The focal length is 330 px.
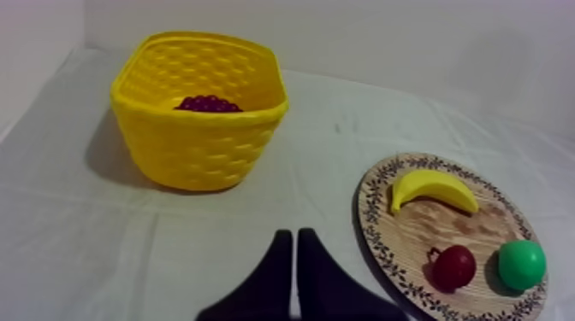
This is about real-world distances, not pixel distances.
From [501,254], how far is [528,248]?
0.04 m

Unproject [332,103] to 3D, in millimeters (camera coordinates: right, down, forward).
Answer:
(85, -112, 611)

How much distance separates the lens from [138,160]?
1.126 ft

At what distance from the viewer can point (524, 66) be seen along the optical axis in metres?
0.70

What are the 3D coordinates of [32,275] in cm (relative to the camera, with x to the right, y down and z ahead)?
(-24.8, 10.9, 23.7)

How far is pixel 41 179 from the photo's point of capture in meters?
0.32

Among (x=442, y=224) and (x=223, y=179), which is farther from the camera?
(x=442, y=224)

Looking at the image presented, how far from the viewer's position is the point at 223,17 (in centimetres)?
60.2

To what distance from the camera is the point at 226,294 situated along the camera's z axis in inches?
11.23

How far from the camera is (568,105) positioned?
2.561 ft

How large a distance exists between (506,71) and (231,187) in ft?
2.51

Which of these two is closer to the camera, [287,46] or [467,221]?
[467,221]

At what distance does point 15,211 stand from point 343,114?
53.3 centimetres

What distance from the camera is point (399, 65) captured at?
695 millimetres

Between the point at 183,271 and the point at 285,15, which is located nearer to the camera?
the point at 183,271

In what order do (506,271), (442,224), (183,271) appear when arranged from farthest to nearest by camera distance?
(442,224)
(506,271)
(183,271)

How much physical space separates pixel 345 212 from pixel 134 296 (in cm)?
26.2

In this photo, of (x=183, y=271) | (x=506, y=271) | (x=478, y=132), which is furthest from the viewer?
(x=478, y=132)

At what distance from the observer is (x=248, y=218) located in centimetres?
36.4

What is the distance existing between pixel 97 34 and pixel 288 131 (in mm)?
472

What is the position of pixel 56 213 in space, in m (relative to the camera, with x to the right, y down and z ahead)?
(-0.254, 0.055, 0.298)

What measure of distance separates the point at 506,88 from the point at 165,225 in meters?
0.88

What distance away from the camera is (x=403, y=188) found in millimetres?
416
